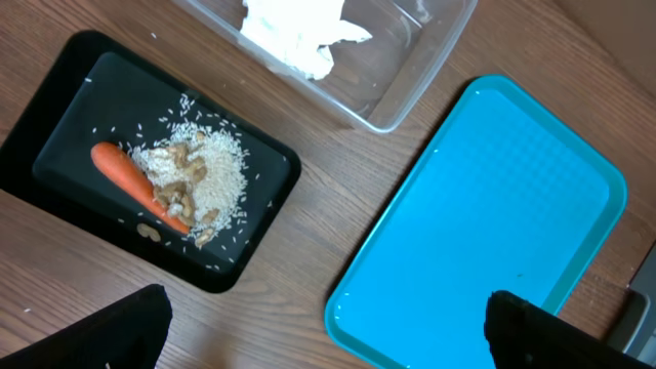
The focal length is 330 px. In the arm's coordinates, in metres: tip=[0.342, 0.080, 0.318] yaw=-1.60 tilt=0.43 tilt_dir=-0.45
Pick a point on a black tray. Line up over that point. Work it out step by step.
Black tray: pixel (106, 91)
Where the gripper would land: (280, 196)
Error right in the picture ≈ -0.195 m
Error up in the picture ≈ 0.118 m
Picture right, in the arm's axes = (cos(yaw), sin(yaw)) = (cos(-1.60), sin(-1.60)) = (-0.029, -1.000)
Picture up, in the arm's axes = (-sin(yaw), cos(yaw)) = (1.000, -0.029)
Move = error right × picture right + error up × picture up = -0.195 × (-0.029, -1.000) + 0.118 × (1.000, -0.029) = (0.124, 0.192) m
Target = tip + move = (0.342, 0.080) + (0.124, 0.192) = (0.466, 0.272) m
Distance to move = √(0.124² + 0.192²) = 0.229 m
Lined up before the move (within 0.02 m)? 0.229 ≥ 0.02, so no
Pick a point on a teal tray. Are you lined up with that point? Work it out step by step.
Teal tray: pixel (499, 218)
Where the gripper would land: (280, 196)
Error right in the picture ≈ 0.304 m
Error up in the picture ≈ -0.035 m
Picture right, in the arm's axes = (cos(yaw), sin(yaw)) = (cos(-1.60), sin(-1.60)) = (-0.029, -1.000)
Picture up, in the arm's axes = (-sin(yaw), cos(yaw)) = (1.000, -0.029)
Move = error right × picture right + error up × picture up = 0.304 × (-0.029, -1.000) + (-0.035) × (1.000, -0.029) = (-0.044, -0.303) m
Target = tip + move = (0.342, 0.080) + (-0.044, -0.303) = (0.298, -0.223) m
Distance to move = √((-0.044)² + (-0.303)²) = 0.306 m
Lined up (within 0.02 m)? 0.306 ≥ 0.02, so no
